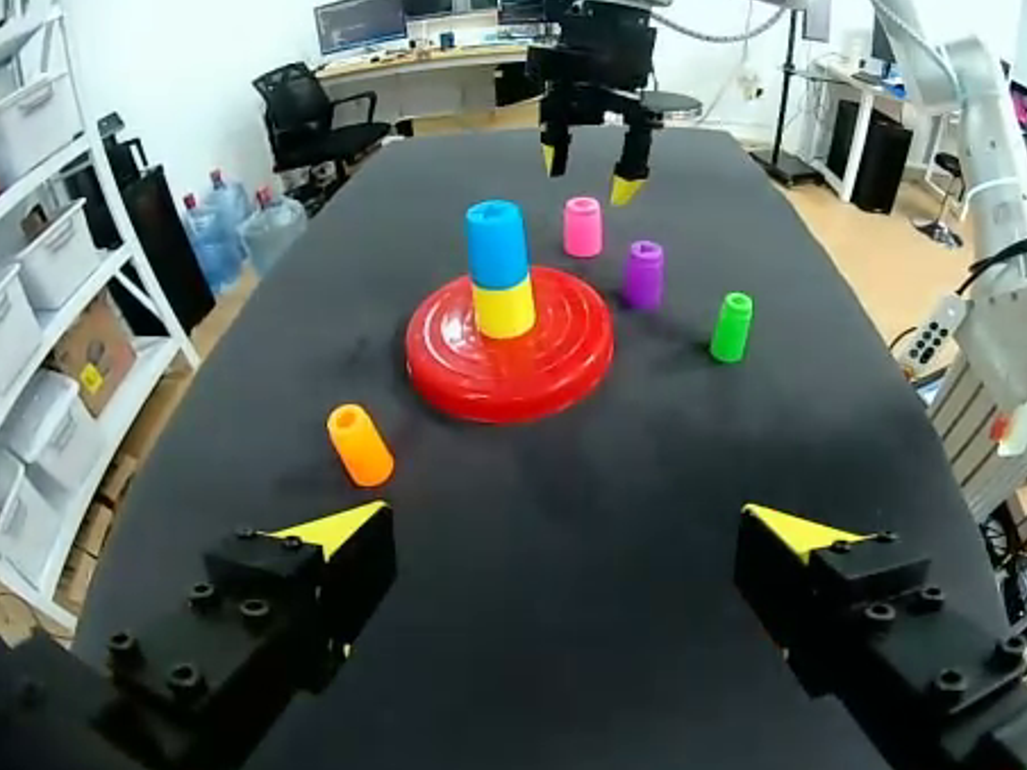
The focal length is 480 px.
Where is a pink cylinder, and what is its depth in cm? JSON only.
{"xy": [582, 212], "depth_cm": 47.9}
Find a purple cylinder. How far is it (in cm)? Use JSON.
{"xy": [644, 260], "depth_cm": 40.7}
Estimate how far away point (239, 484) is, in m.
0.29
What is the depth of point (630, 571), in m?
0.25
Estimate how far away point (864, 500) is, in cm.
26.8
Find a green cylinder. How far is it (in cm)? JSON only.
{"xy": [735, 316], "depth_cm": 35.0}
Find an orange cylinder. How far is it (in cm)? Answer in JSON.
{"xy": [362, 450], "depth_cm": 27.9}
